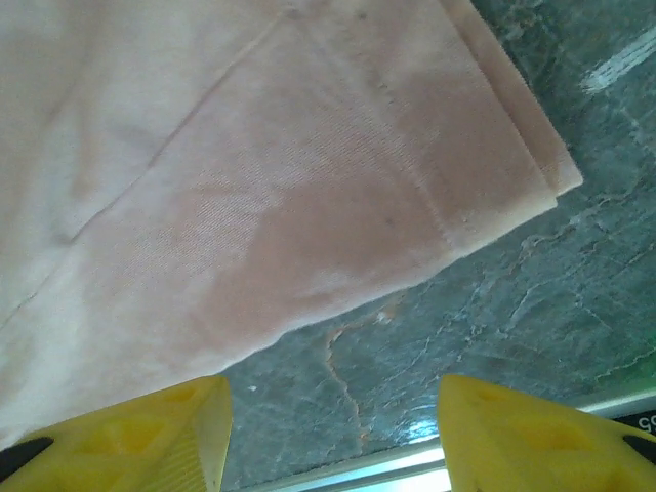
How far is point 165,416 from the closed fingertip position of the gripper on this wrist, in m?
0.038

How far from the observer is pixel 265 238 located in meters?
0.141

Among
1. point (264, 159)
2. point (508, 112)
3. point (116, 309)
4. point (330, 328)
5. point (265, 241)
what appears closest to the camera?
point (508, 112)

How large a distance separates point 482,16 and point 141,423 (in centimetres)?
10.6

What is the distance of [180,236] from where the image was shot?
0.494 ft

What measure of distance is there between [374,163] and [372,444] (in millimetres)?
167

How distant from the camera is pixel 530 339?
14.0 centimetres

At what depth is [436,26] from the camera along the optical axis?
0.088m

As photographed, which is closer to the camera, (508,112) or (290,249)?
(508,112)

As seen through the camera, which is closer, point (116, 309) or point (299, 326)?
point (299, 326)

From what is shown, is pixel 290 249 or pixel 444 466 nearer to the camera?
pixel 290 249

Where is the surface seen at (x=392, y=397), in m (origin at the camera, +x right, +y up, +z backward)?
(0.027, -0.071, -0.183)

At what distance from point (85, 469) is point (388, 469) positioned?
0.674 feet

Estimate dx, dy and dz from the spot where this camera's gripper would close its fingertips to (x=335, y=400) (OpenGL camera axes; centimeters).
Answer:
(0.1, -4.2, -10.4)

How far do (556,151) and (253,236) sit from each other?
9.5 centimetres

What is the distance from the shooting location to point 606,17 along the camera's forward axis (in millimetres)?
81

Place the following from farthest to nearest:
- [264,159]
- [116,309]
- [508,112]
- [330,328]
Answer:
[116,309] → [330,328] → [264,159] → [508,112]

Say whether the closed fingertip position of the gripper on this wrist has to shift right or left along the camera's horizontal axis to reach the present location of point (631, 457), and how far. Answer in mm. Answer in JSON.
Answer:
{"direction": "right", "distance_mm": 43}

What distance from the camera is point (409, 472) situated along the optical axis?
0.738ft

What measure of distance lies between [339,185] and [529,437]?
7.8 centimetres

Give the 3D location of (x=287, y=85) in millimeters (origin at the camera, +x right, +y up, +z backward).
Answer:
(-12, 41, -105)

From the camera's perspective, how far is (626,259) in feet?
0.368

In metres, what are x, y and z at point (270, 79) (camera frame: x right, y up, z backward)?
(-0.016, 0.043, -0.105)

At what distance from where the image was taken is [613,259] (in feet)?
0.371

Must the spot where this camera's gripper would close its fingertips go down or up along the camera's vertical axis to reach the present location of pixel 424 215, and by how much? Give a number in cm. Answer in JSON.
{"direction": "up", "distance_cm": 4.3}

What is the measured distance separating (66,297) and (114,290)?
0.036 meters

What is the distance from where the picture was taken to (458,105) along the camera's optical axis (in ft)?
0.320
